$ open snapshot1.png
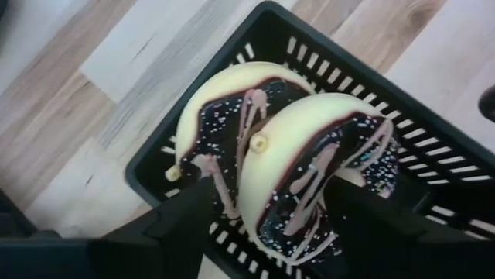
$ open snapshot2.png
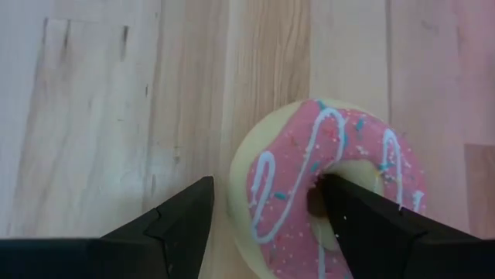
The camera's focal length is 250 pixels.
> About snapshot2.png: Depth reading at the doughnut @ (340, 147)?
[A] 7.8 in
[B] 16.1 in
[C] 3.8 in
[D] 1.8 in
[C]
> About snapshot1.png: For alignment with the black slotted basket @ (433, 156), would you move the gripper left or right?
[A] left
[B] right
[B]
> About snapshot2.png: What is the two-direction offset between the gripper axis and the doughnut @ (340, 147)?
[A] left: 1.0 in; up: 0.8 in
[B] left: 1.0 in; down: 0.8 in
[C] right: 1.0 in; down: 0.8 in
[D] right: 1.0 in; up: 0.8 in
[D]
